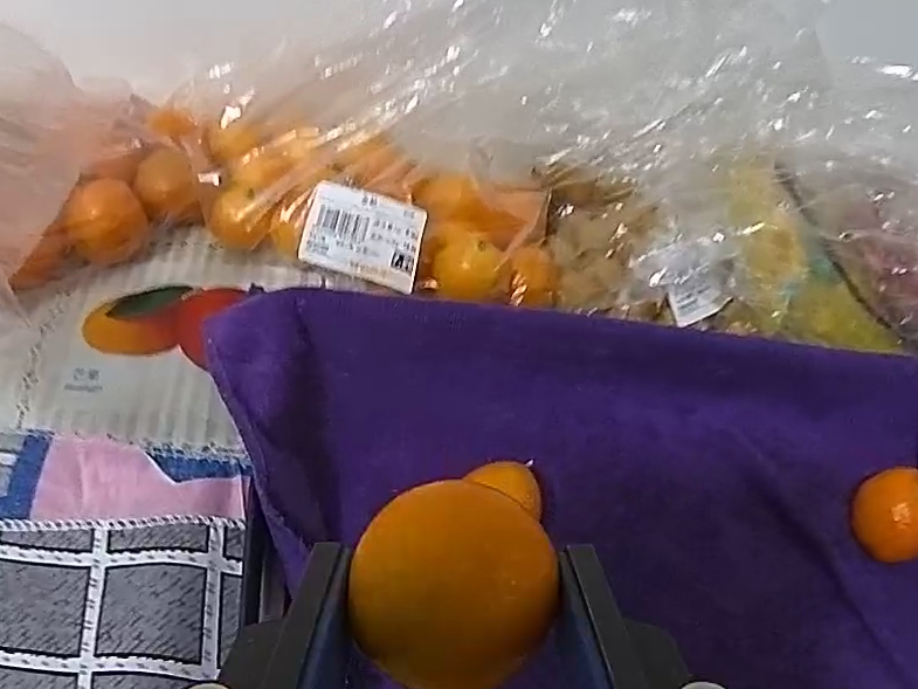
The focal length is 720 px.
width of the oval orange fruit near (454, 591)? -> around 31mm
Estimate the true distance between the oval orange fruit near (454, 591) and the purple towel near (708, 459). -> around 225mm
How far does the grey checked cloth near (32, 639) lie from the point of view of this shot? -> around 195mm
